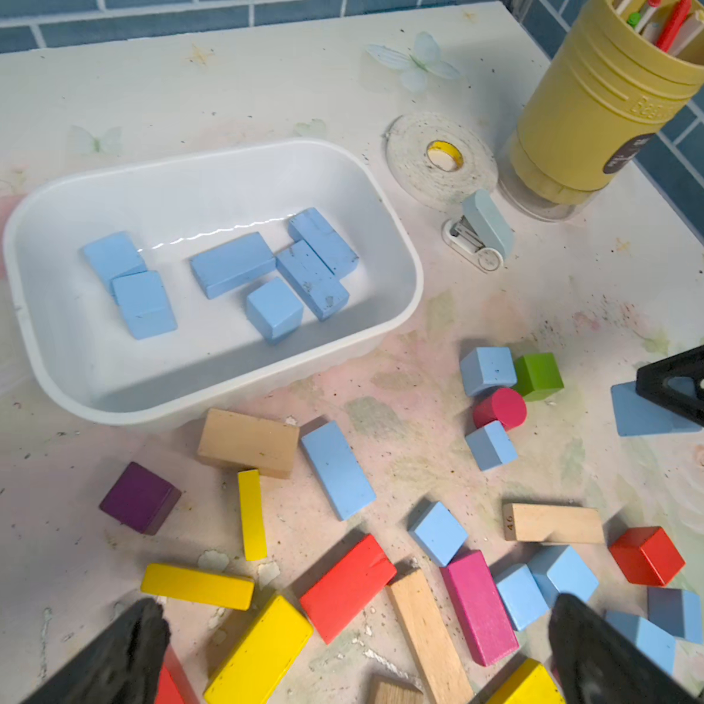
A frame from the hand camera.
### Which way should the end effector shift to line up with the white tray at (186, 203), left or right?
Left, I think.

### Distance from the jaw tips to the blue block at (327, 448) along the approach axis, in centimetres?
I'd say 16.3 cm.

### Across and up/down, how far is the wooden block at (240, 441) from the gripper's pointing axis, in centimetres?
It's 7.3 cm to the left and 5.9 cm down in the gripper's frame.

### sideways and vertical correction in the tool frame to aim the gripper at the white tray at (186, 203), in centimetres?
The alignment correction needed for the white tray at (186, 203) in the tool frame is 12.8 cm to the left and 6.2 cm up.

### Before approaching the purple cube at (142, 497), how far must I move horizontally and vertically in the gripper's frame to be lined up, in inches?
Aligning the claw with the purple cube at (142, 497) in gripper coordinates takes 4.9 in to the left and 2.9 in down.

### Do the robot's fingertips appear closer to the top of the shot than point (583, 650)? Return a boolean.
True.

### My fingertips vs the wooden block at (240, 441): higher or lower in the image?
The fingertips are lower in the image.

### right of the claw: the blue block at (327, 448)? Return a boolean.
false

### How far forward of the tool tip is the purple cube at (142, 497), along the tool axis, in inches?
That'd be 4.5 in.

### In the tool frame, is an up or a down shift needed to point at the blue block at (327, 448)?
In the gripper's own frame, pointing straight at the blue block at (327, 448) requires the gripper to move down.

